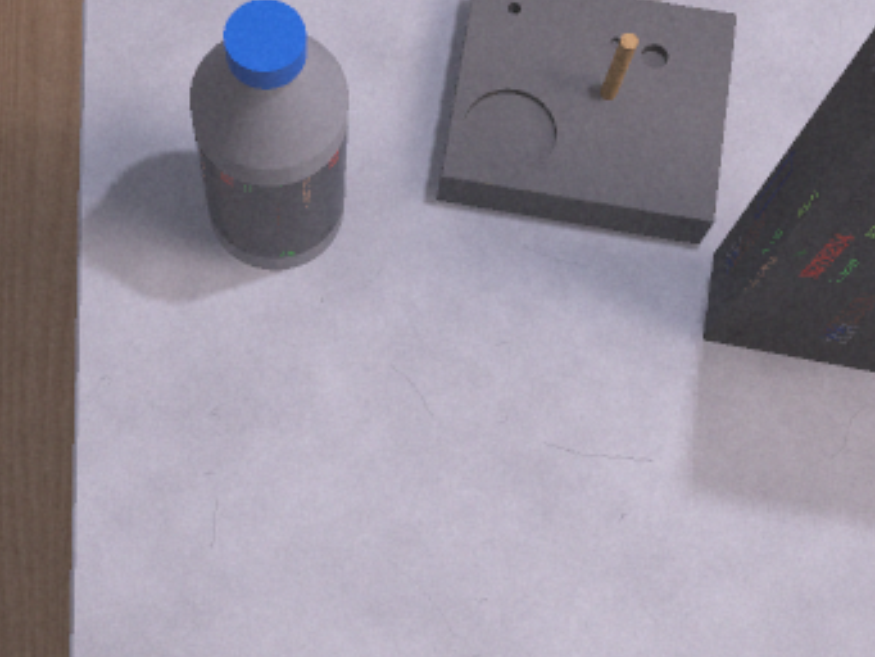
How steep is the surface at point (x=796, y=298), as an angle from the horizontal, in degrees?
90 deg

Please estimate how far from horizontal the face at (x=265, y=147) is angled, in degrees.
59 deg

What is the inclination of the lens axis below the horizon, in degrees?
70 deg

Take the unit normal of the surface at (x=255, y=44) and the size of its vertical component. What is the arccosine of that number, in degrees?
0 deg

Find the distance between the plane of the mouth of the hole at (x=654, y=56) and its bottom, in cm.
0.6 cm

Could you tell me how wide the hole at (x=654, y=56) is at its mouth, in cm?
1.2 cm

